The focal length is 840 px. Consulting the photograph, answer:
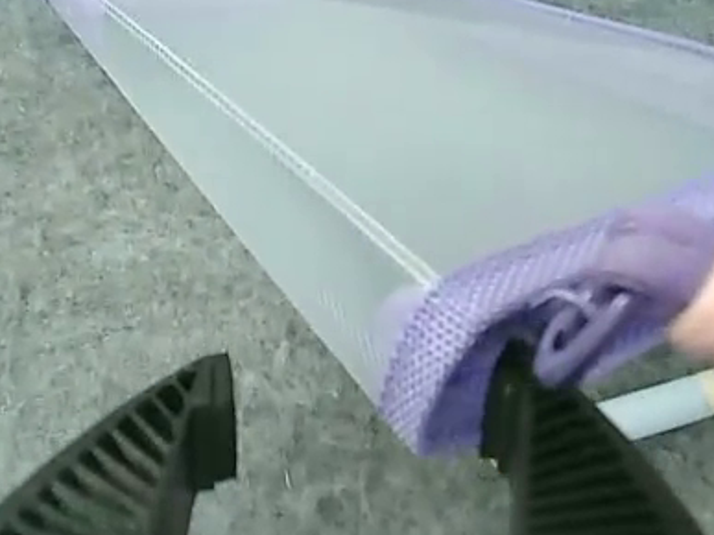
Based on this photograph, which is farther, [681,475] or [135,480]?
[681,475]

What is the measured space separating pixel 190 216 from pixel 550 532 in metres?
0.147

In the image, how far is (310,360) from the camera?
8.37 inches

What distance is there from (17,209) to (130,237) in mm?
29

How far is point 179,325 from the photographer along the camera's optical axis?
207mm

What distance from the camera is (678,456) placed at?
22.8cm

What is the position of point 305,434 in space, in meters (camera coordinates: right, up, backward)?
(-0.013, -0.041, -0.207)

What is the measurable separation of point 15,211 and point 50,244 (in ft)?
0.041

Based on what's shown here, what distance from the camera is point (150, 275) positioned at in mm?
208

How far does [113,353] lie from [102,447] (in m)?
0.100

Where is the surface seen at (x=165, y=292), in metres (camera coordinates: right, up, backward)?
(-0.048, -0.006, -0.208)

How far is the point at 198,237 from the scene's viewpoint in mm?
214

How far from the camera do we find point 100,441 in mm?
107

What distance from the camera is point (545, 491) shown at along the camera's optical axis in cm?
9.5

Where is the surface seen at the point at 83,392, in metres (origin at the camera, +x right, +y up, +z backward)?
(-0.065, -0.030, -0.197)

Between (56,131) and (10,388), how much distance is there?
0.067 meters

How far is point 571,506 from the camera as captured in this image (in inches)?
3.62

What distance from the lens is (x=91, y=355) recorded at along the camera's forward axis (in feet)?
0.656

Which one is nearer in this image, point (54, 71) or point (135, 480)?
point (135, 480)

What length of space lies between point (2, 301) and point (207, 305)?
0.050 metres
